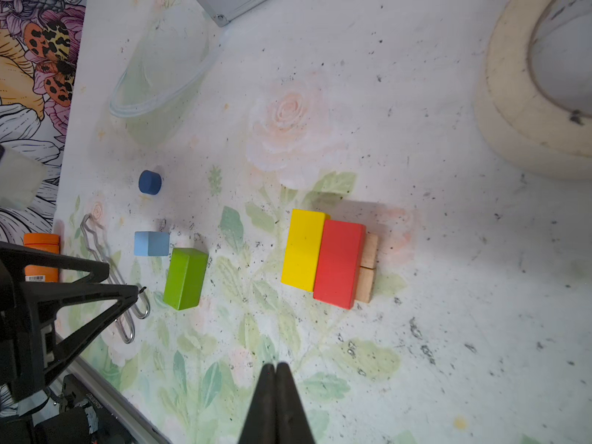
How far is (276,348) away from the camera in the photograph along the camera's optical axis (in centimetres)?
23.8

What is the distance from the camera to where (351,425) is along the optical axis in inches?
7.93

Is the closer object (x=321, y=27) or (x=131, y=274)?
(x=321, y=27)

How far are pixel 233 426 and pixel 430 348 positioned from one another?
0.689 ft

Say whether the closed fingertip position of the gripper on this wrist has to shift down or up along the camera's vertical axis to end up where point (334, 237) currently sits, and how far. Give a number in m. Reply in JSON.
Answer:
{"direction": "up", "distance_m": 0.043}

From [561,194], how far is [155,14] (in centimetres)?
52.2

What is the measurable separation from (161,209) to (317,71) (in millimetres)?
253

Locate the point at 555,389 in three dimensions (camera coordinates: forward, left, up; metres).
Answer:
(0.158, -0.155, -0.094)

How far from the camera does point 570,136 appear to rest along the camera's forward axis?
0.141 m

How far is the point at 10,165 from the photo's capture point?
0.128m

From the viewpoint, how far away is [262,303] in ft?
0.818

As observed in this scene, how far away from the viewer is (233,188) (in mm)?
281

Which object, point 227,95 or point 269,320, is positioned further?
point 227,95

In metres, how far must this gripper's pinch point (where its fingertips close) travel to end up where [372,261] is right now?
0.127

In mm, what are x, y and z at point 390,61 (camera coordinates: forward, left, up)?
(221, -78, 124)

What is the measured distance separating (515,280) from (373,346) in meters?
0.103

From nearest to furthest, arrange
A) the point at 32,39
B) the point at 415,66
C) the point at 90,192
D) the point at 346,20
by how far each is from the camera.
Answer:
the point at 415,66, the point at 346,20, the point at 90,192, the point at 32,39

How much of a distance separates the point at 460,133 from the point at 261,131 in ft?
0.583

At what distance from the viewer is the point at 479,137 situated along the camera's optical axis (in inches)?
7.45

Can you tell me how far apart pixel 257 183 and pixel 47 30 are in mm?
609

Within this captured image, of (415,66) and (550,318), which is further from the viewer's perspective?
(415,66)

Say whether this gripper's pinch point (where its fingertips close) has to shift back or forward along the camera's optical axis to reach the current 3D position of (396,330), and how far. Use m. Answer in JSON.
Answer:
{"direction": "forward", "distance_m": 0.105}

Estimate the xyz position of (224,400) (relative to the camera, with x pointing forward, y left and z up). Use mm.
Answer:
(256, 78, -182)

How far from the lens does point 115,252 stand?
373 millimetres

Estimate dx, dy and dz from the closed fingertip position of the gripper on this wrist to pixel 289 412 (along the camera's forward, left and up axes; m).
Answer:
(-0.025, -0.007, 0.006)

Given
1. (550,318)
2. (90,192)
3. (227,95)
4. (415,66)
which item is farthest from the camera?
(90,192)

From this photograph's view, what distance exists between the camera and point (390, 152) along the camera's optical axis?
213 millimetres
